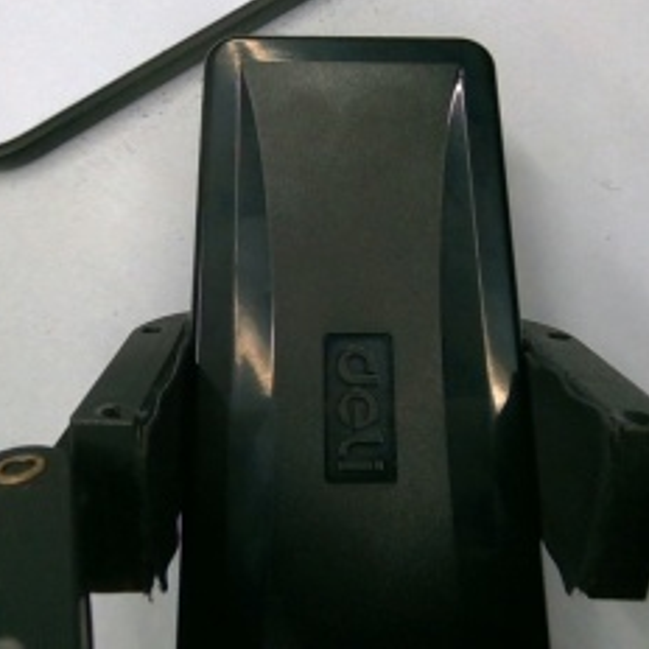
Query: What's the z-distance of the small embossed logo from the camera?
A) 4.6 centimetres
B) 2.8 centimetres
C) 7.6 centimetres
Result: C)
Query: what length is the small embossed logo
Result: 1.8 centimetres
